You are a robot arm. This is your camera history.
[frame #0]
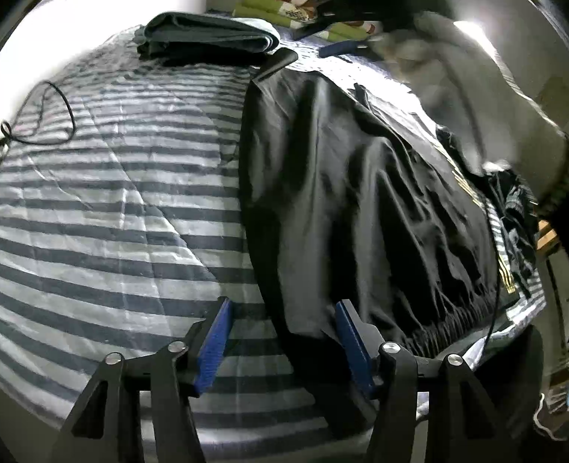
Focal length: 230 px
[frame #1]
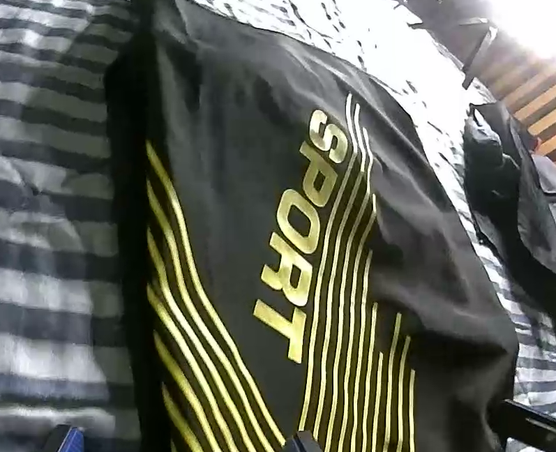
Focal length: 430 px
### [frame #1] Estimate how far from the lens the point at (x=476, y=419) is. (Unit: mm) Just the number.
210

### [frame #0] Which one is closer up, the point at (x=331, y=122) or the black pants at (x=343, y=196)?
black pants at (x=343, y=196)

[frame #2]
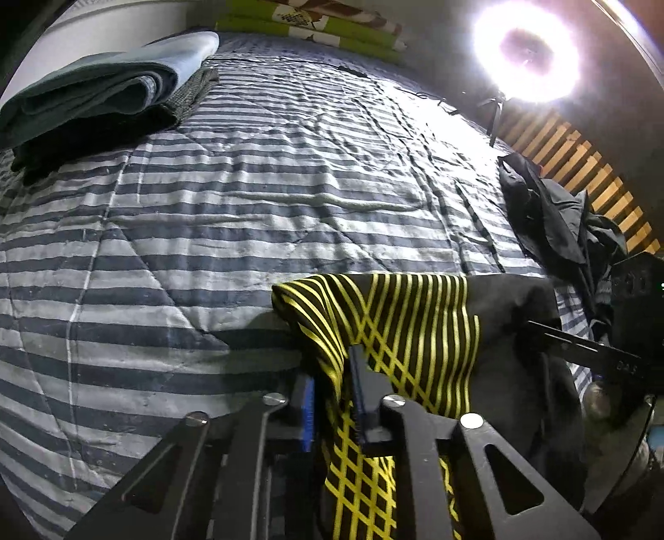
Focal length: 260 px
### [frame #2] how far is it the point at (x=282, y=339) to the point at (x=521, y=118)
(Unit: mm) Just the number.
1126

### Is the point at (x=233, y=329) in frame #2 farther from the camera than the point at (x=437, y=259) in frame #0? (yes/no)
no

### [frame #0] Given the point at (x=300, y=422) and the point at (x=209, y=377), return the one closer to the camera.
point at (x=209, y=377)

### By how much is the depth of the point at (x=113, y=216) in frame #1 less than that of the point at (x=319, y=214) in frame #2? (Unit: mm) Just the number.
29

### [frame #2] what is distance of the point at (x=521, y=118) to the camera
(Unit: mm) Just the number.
637

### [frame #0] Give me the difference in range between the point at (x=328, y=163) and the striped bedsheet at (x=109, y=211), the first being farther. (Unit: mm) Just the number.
92

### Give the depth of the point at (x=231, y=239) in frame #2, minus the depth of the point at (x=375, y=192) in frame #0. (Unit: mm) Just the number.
-66

